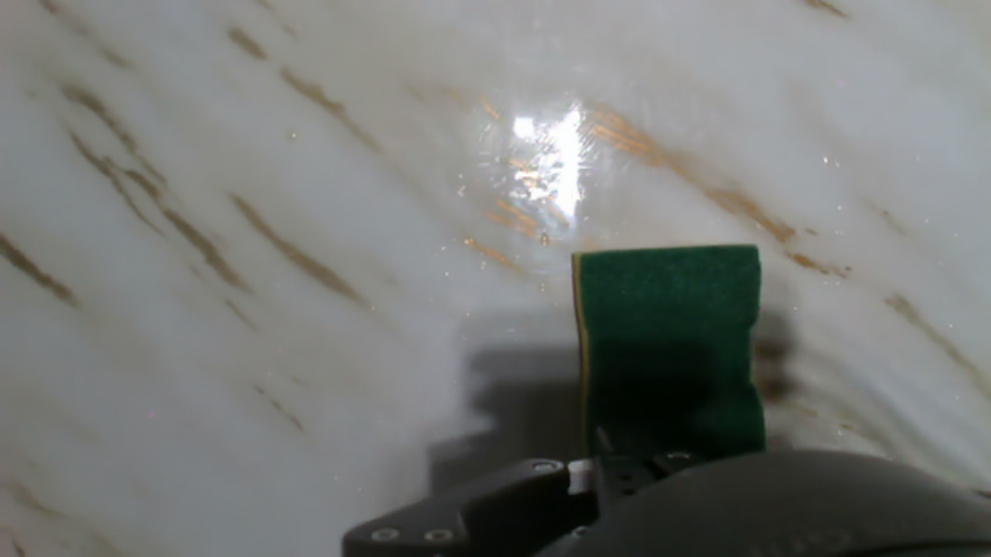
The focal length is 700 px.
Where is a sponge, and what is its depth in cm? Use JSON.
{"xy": [666, 300], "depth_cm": 28.1}
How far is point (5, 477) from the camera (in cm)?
31.3
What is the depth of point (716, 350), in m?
0.27
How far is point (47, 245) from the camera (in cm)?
31.0
